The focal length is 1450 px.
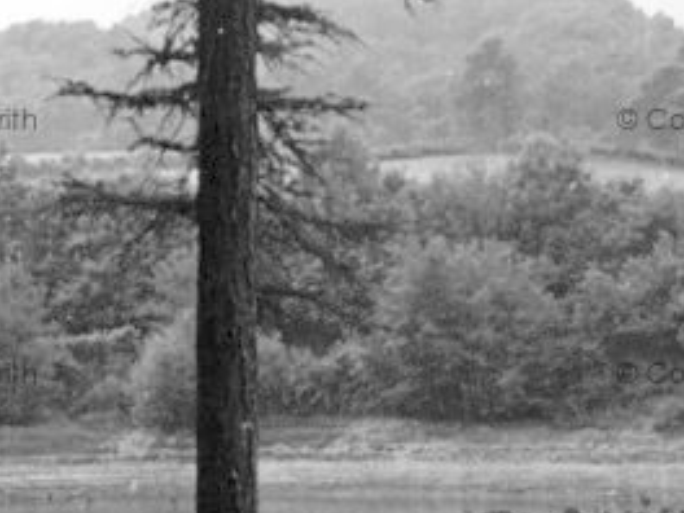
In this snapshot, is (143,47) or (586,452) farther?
(586,452)

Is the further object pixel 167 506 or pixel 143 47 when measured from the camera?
pixel 167 506

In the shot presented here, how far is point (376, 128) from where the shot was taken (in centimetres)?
7436

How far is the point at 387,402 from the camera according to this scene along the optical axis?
123 feet

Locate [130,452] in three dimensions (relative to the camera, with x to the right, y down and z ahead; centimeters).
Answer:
(-529, 490, 3621)

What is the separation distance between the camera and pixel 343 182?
147 feet

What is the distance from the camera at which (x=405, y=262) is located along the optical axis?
38.8 meters

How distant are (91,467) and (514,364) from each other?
1100cm

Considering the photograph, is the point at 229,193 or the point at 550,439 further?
the point at 550,439

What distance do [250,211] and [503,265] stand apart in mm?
33584

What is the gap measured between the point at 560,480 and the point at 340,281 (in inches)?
922

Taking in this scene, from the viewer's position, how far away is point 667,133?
211 ft

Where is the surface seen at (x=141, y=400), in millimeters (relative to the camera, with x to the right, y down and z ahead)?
(-5174, 3714, 37370)

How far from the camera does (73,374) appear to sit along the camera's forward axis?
4091 centimetres

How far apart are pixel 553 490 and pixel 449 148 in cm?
3632

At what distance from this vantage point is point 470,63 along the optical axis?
70968 millimetres

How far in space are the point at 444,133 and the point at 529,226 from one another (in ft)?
93.9

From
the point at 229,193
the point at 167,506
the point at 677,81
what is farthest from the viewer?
the point at 677,81

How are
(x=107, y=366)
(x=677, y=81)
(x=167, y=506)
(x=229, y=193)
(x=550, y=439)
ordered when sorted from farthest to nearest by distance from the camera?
(x=677, y=81) → (x=107, y=366) → (x=550, y=439) → (x=167, y=506) → (x=229, y=193)

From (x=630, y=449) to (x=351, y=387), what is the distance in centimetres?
835

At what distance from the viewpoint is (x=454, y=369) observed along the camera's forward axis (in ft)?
122

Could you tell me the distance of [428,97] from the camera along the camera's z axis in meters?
76.3

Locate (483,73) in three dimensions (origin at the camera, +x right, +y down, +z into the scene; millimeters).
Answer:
(6725, -8634, 69711)
